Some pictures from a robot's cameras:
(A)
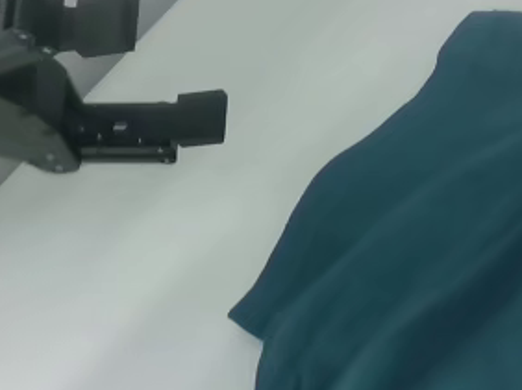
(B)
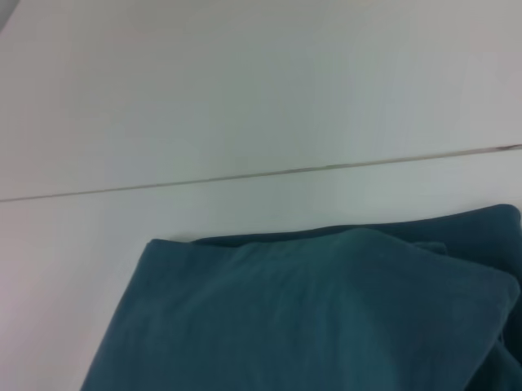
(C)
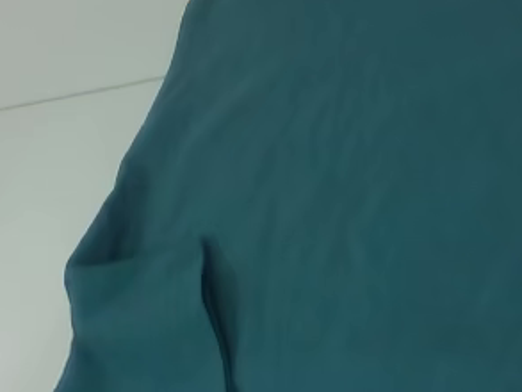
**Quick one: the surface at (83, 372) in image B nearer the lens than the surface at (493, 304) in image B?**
No.

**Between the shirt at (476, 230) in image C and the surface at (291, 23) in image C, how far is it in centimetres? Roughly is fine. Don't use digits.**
Nineteen centimetres.

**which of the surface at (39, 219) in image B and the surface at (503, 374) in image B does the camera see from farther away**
The surface at (39, 219) in image B.

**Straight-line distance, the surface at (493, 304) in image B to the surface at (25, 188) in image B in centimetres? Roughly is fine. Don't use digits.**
Forty-seven centimetres.

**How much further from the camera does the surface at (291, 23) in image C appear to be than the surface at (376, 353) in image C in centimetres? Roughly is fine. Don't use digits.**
Fourteen centimetres.

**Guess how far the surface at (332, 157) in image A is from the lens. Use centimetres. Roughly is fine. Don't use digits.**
Fifty-three centimetres.

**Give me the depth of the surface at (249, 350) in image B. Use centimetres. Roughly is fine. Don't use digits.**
Twenty-eight centimetres.

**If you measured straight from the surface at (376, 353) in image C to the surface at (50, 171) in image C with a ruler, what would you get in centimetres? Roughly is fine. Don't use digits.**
Thirty-two centimetres.

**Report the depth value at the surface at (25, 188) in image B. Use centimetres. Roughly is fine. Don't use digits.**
Fifty-three centimetres.

